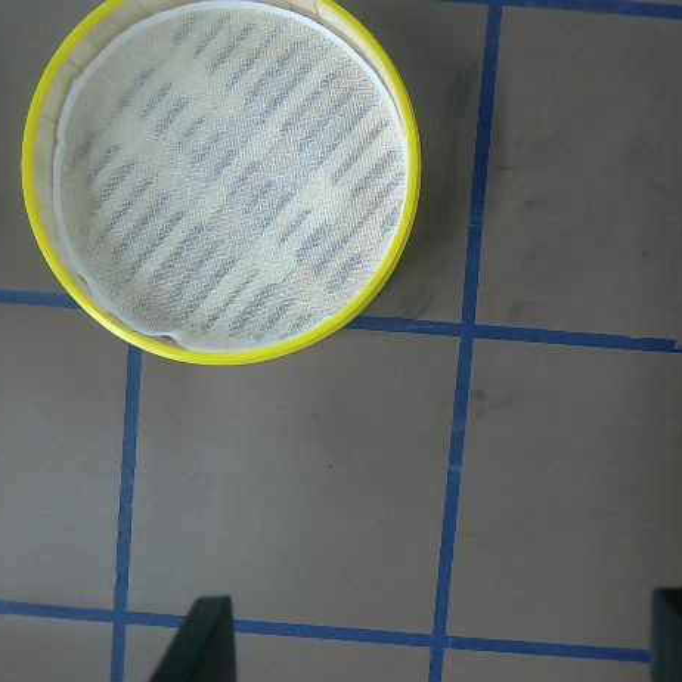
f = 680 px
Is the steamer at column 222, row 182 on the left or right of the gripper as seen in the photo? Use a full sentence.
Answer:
To reach the steamer at column 222, row 182, the hand has to go left.
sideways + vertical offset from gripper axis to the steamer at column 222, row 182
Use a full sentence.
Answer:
Aligning the claw with the steamer at column 222, row 182 in the tool frame takes 0.111 m to the left and 0.138 m up.
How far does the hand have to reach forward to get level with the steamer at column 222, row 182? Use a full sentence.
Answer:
Counting only the direction the gripper points, the steamer at column 222, row 182 is ahead of the jaw tips by 0.262 m.
